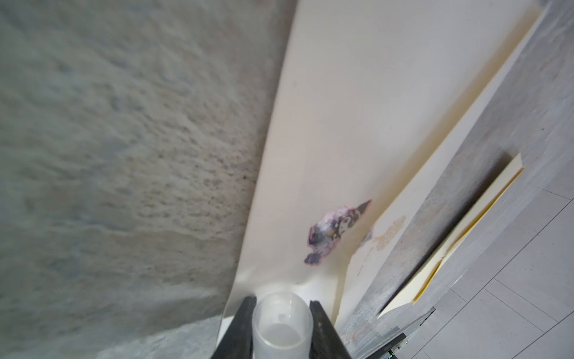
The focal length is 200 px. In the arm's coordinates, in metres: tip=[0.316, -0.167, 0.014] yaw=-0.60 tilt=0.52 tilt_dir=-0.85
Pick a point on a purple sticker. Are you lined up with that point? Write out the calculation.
Purple sticker: pixel (326, 233)
Where the gripper would land: (275, 307)
Offset right in the image ≈ 0.029 m
Offset up in the image ≈ 0.026 m
Image right, in the arm's axes = (cos(yaw), sin(yaw)) = (cos(-0.60), sin(-0.60)) = (0.825, -0.565)
Image up, in the arm's axes = (-sin(yaw), cos(yaw)) = (0.565, 0.825)
Move = offset right × image right + offset up × image up = 0.029 × (0.825, -0.565) + 0.026 × (0.565, 0.825) = (0.039, 0.005) m
Target = tip + move = (0.316, -0.167) + (0.039, 0.005) = (0.355, -0.162) m
Distance to move = √(0.039² + 0.005²) = 0.039 m
Lined up (within 0.02 m)? 0.039 ≥ 0.02, so no
